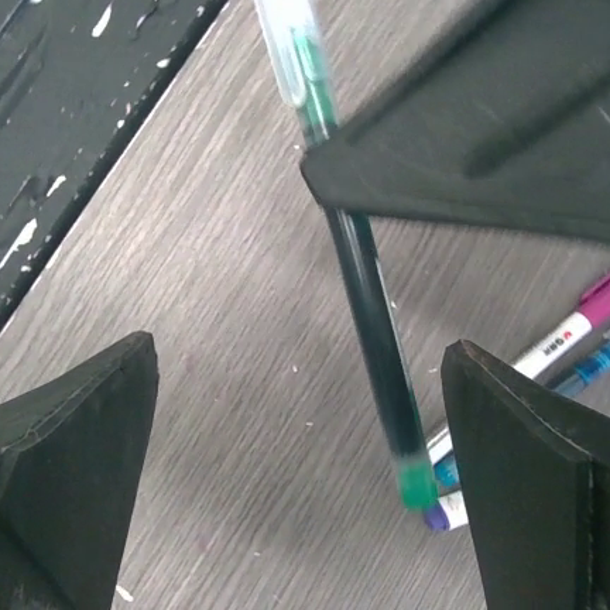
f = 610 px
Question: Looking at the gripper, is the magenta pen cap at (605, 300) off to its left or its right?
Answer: Right, as far as I can tell.

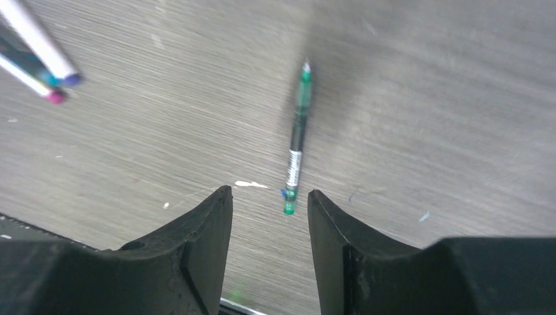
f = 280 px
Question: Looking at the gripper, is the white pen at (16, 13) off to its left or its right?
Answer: Left, as far as I can tell.

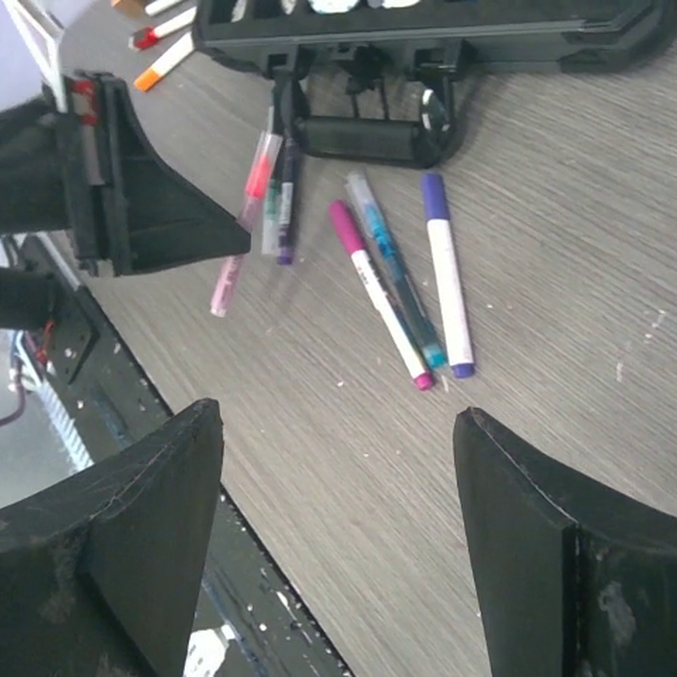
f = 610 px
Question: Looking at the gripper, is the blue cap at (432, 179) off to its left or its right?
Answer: Right, as far as I can tell.

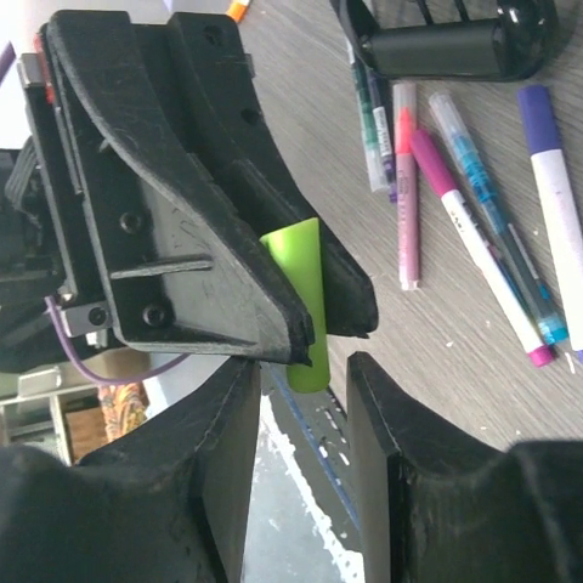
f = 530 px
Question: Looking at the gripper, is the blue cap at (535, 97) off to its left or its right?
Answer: Right, as far as I can tell.

